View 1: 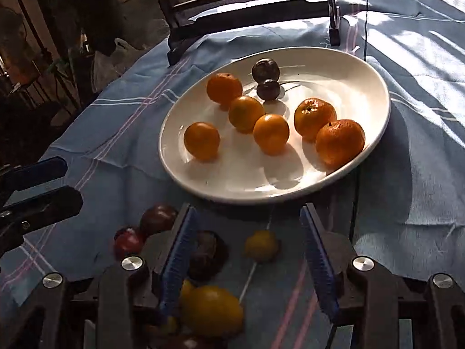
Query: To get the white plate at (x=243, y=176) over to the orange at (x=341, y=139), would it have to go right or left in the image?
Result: right
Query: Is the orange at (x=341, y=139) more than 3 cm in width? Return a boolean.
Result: true
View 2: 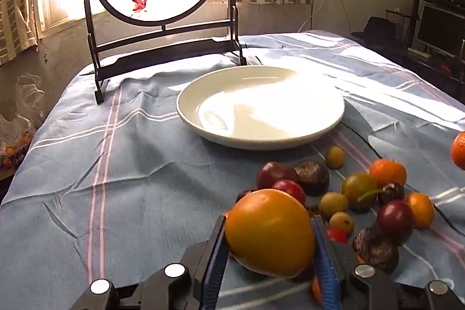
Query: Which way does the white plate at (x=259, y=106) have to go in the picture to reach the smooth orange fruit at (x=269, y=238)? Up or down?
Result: down
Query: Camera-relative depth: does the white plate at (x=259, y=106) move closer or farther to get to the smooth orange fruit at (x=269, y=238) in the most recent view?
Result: closer
